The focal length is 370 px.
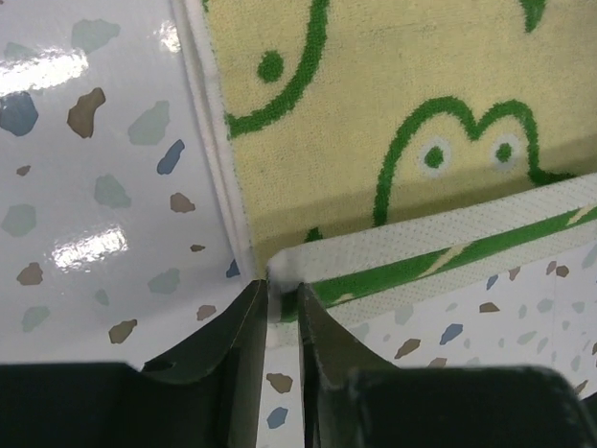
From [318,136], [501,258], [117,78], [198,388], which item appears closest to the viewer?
[198,388]

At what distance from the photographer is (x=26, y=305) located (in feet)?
0.511

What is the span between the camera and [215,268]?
17.6cm

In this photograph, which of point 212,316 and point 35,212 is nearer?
point 35,212

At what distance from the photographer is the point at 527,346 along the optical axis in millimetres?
269

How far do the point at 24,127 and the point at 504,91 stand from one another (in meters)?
0.210

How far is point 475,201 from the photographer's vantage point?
20.0 cm

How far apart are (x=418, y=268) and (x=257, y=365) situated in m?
0.114

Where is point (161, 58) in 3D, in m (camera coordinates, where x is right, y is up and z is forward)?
(-0.052, 0.063, 0.142)

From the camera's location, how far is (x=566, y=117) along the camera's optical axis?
0.659ft

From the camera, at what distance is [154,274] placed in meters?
0.168

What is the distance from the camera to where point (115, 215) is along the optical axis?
0.155 metres

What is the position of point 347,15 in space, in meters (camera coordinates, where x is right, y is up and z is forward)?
(0.020, 0.084, 0.150)

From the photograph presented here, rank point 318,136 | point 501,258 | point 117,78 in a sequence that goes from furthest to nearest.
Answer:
point 501,258, point 318,136, point 117,78

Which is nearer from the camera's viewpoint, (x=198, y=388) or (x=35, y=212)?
(x=198, y=388)

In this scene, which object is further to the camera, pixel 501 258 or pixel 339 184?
pixel 501 258

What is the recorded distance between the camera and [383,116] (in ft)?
0.553

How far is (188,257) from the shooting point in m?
0.170

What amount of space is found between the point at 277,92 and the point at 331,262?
0.247ft

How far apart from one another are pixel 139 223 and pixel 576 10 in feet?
0.760

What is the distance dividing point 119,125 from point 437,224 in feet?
0.473

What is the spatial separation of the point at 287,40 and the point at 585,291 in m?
0.274

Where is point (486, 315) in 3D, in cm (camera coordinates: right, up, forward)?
(12.4, -6.0, 24.4)
